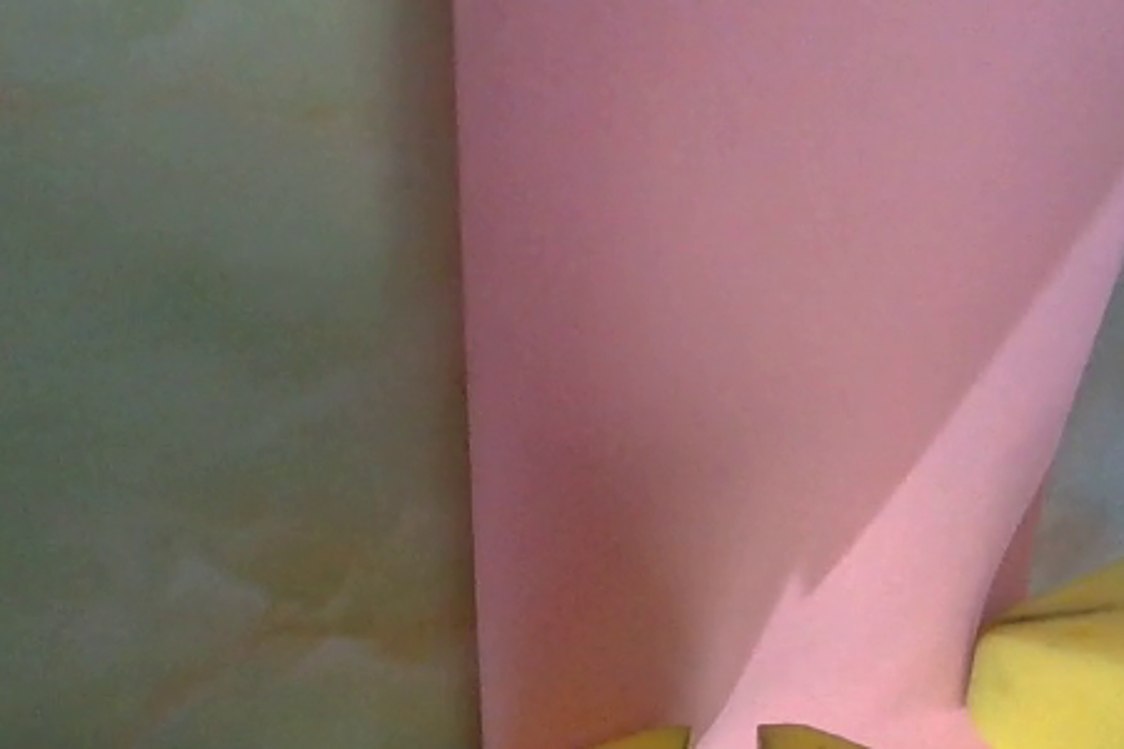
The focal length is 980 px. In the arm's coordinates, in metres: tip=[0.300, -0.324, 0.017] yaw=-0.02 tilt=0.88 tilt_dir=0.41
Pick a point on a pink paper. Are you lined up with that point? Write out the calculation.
Pink paper: at (820, 93)
Where the gripper would land, going straight down: (703, 701)
Offset right in the image ≈ 0.012 m
Offset up in the image ≈ 0.058 m
Image right, in the arm's axes = (cos(yaw), sin(yaw)) = (cos(-0.02), sin(-0.02)) = (1.000, -0.020)
Image up, in the arm's axes = (-sin(yaw), cos(yaw)) = (0.020, 1.000)
Move = offset right × image right + offset up × image up = 0.012 × (1.000, -0.020) + 0.058 × (0.020, 1.000) = (0.013, 0.058) m
New position = tip + move = (0.300, -0.324) + (0.013, 0.058) = (0.313, -0.266) m
Distance to move = √(0.013² + 0.058²) = 0.059 m
Lined up (within 0.02 m)? 0.059 ≥ 0.02, so no
